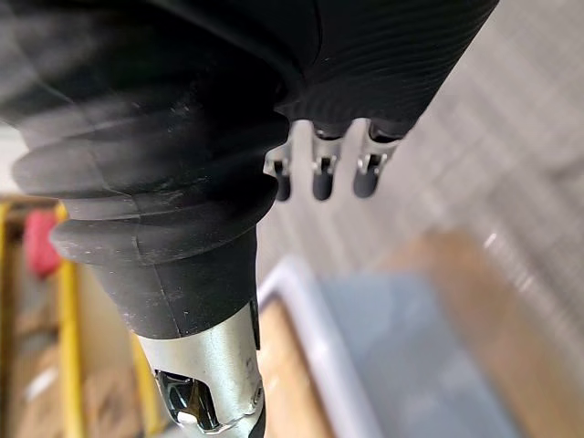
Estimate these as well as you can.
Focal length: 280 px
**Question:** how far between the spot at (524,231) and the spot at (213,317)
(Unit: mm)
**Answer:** about 672 mm

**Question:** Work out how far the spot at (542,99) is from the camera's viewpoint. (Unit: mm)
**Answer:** about 491 mm

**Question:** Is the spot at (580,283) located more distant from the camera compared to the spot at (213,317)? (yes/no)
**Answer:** yes

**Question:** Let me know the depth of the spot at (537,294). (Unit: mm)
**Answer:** about 532 mm

